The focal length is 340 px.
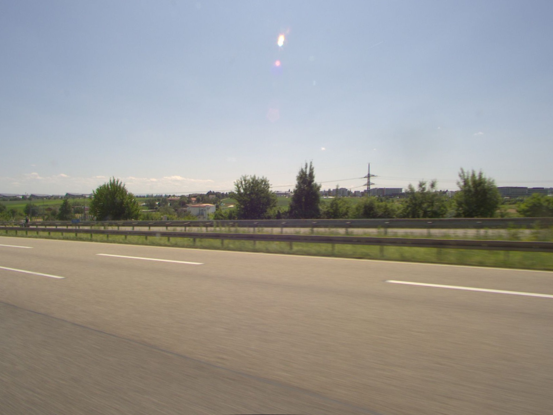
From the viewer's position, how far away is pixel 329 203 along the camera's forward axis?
3520 centimetres

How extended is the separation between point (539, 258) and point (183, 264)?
11.4m

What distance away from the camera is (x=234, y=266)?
10.7m

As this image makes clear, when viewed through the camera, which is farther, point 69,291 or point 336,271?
point 336,271

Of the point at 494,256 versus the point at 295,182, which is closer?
the point at 494,256

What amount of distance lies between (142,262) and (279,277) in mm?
5563

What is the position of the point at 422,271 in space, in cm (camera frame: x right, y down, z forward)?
(418, 177, 986)

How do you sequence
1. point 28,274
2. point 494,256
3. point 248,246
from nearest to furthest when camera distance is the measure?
point 28,274 → point 494,256 → point 248,246

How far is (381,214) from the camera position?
32066 millimetres

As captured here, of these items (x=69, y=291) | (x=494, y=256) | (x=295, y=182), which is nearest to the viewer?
(x=69, y=291)

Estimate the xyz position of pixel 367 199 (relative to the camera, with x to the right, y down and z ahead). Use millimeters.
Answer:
(8827, -714, 33457)

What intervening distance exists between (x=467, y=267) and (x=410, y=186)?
21.5m

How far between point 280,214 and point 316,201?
13.5 feet

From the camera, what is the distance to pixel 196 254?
14.5m

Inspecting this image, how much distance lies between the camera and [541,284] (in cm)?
809

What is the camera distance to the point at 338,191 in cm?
3469

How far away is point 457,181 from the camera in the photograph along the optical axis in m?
29.6

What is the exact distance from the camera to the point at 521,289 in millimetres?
7440

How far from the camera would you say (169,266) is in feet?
34.8

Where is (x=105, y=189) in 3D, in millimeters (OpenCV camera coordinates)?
(-27345, -2782, 53304)

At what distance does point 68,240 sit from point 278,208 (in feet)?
67.9

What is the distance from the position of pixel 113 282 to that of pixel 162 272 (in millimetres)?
1572

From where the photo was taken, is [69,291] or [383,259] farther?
[383,259]
